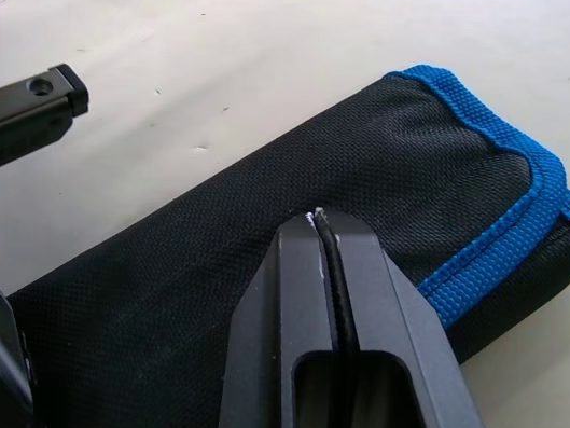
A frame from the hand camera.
[request] Estimate the camera's range to the surface at (523, 161). Give it in inches. No need to be exact.
[reply] 4 inches
[request] Looking at this photo, is the surface at (370, 415) or the surface at (155, 238) farther from where the picture was taken?
[reply] the surface at (155, 238)
[request] Give the depth of the surface at (453, 364) relative to the camera. Give it in inches. No need to be exact.
[reply] 2 inches
[request] How long would a straight line from the surface at (166, 311) to the surface at (453, 364) be, in inches? No need to be exact.
[reply] 3 inches
